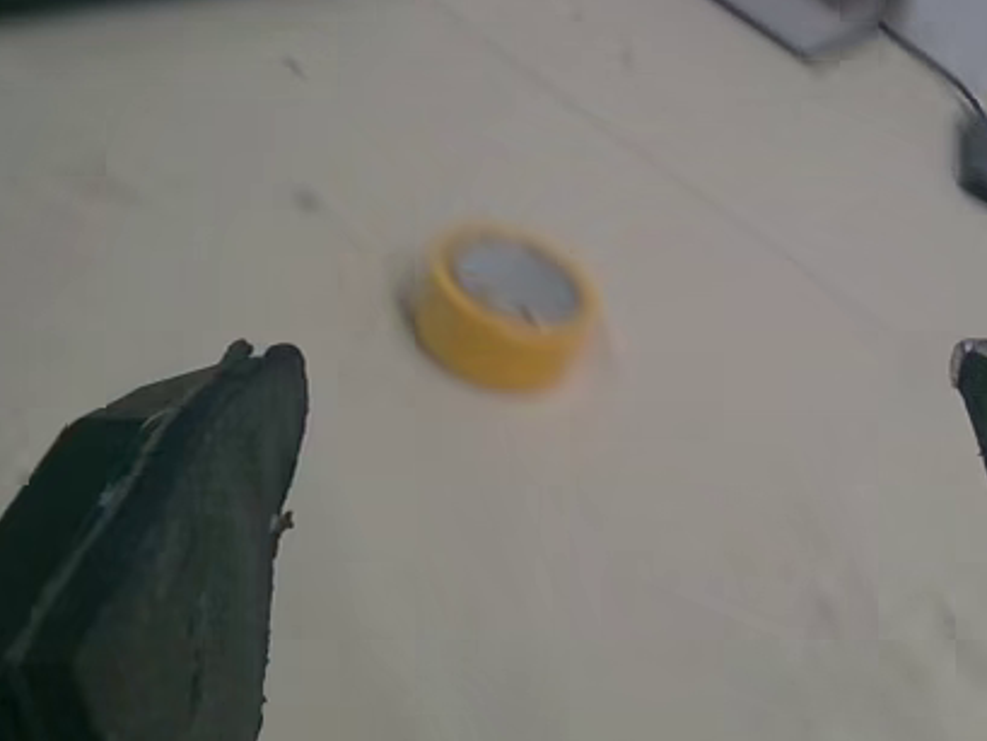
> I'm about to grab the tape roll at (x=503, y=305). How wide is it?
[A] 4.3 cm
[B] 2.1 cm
A
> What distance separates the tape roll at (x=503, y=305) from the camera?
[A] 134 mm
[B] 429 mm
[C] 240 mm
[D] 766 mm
C
